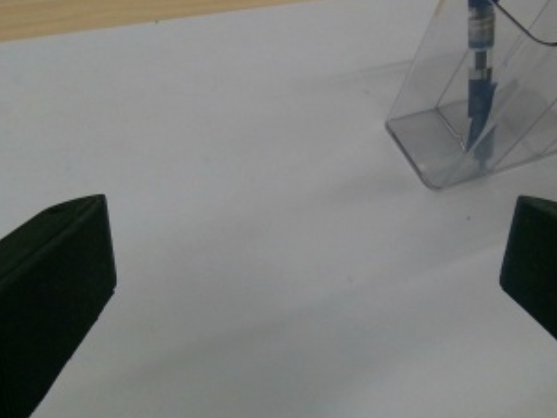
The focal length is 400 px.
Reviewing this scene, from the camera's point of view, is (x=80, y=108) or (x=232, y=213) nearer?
(x=232, y=213)

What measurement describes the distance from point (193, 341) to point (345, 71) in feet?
0.680

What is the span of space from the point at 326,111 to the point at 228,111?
6.4 centimetres

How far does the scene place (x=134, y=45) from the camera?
0.279 meters

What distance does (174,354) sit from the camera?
0.178 metres

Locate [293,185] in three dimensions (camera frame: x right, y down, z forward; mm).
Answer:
(8, -13, 230)

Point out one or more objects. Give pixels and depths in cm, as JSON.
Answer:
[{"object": "holder", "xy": [526, 104], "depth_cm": 18.4}, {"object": "pen", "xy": [478, 74], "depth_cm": 18.1}]

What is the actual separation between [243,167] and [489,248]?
144mm

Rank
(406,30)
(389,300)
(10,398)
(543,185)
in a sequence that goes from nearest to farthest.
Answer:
1. (10,398)
2. (389,300)
3. (543,185)
4. (406,30)

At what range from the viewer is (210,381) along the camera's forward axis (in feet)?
0.567

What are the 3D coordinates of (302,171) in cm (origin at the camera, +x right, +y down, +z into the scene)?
(1.4, -2.2, 23.5)

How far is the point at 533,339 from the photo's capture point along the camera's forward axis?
0.636 ft

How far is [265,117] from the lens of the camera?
255 mm

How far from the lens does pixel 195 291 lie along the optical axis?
0.193m

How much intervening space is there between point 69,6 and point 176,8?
3.29 inches

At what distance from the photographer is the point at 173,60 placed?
27.5cm

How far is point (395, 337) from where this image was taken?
18.9 centimetres

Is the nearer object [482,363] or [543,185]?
[482,363]
